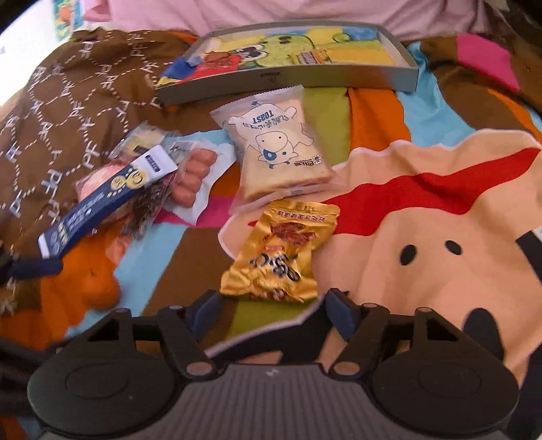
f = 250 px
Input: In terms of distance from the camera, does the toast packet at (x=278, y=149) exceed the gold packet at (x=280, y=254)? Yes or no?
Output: yes
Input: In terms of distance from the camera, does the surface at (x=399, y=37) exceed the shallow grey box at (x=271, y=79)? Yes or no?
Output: yes
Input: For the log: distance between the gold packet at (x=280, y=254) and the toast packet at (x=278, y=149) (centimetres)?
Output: 10.1 centimetres
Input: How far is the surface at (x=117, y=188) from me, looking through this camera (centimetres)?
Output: 20.9 centimetres
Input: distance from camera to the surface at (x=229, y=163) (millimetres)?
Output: 233 millimetres
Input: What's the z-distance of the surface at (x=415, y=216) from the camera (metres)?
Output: 0.157 metres
